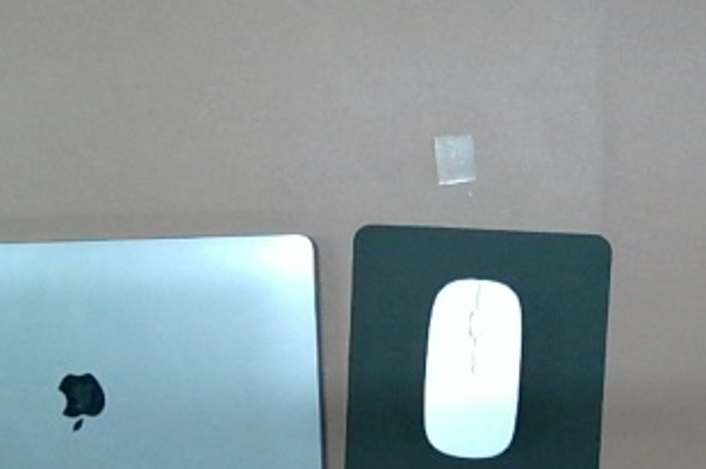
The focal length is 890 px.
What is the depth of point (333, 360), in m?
0.568
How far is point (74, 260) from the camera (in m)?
0.560
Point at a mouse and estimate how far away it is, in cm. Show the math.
Location: (474, 340)
Edge pixels: (467, 458), (477, 279)
Span in the image = √((477 − 467)² + (458 − 279)²) = 179 px
Actual span ≈ 11.5 cm
Depth = focal length × actual span ÷ span in the image = 890 × 11.5 ÷ 179 = 57.2 cm
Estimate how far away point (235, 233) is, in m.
0.567
